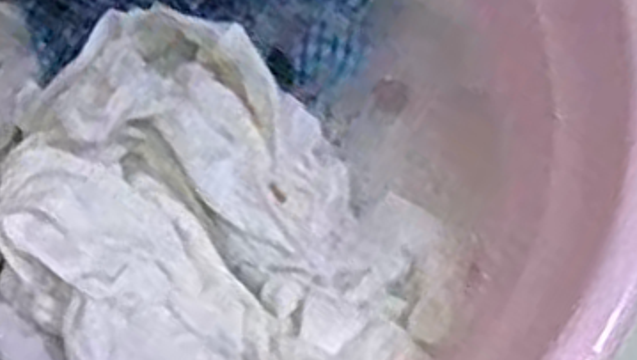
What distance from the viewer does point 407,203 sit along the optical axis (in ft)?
2.09

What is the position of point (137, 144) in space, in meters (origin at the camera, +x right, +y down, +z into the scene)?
(-0.091, -0.018, 0.604)

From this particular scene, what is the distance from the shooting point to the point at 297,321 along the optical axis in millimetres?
578

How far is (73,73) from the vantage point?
0.61 m

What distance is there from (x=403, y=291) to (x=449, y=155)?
0.08 m

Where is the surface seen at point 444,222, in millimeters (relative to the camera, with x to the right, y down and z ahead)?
(65, 22, 632)

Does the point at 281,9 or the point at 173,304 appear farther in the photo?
the point at 281,9

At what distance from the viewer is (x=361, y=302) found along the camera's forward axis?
0.61 m

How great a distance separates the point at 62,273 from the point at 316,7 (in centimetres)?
21.1

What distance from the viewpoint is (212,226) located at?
0.60m

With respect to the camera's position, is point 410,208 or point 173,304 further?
point 410,208

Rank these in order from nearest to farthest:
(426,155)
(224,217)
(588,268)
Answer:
(588,268)
(224,217)
(426,155)

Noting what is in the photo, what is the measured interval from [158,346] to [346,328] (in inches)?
3.56

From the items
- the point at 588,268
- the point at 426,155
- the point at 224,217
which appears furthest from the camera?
the point at 426,155

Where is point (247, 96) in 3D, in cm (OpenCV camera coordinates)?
(-3.6, -4.2, 60.5)

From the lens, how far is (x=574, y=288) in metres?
0.53

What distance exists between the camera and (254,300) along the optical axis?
595 millimetres

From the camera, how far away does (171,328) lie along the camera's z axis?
57.5 centimetres

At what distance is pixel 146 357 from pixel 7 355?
69 millimetres

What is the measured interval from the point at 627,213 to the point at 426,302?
132mm

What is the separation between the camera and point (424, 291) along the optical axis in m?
0.61

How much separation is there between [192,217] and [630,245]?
0.21m
